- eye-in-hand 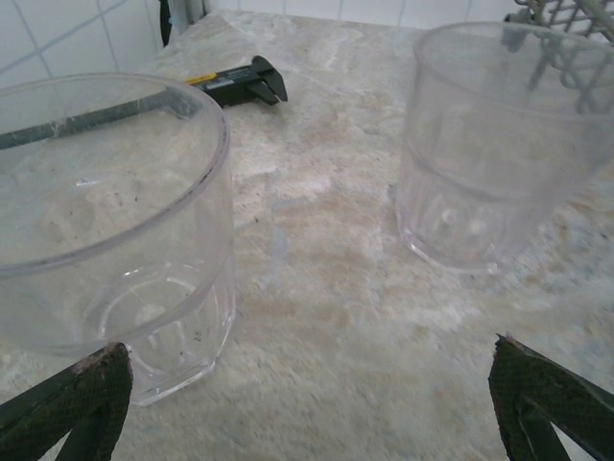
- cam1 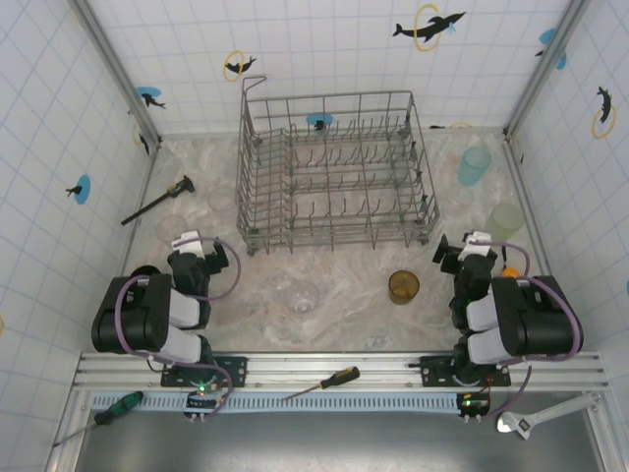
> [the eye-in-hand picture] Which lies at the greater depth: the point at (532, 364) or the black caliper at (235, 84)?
The black caliper at (235, 84)
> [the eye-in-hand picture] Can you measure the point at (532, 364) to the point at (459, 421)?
About 70 mm
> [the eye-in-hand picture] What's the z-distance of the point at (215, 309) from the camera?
About 161 mm
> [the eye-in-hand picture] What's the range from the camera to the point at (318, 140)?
About 258 mm
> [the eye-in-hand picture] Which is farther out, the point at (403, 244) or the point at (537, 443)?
The point at (403, 244)
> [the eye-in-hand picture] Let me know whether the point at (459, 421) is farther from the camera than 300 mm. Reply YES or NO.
NO
